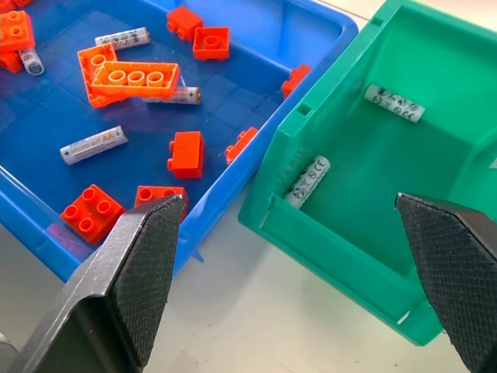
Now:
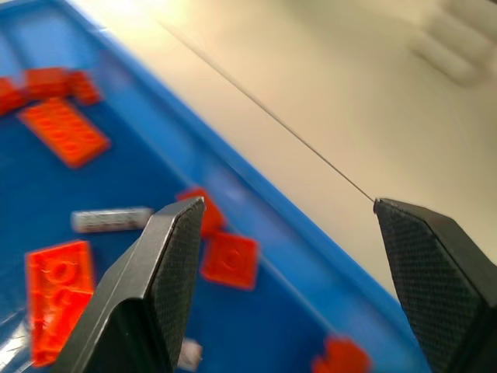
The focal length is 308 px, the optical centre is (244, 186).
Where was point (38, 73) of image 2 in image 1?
out of view
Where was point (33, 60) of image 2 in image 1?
out of view
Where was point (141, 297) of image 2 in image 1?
on the gripper
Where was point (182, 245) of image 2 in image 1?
on the gripper
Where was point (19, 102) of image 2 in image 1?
out of view
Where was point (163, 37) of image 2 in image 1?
out of view
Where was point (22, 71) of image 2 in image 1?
out of view
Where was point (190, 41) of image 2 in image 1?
out of view
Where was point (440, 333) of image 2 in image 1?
on the gripper
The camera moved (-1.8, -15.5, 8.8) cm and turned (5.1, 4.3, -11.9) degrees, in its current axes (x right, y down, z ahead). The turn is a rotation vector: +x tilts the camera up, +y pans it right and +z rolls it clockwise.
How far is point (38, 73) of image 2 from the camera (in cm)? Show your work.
Same point in image 1: out of view, so can't triangulate
Estimated depth ≈ 23.7 cm
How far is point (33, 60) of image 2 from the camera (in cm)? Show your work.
Same point in image 1: out of view, so can't triangulate
Estimated depth ≈ 23.7 cm
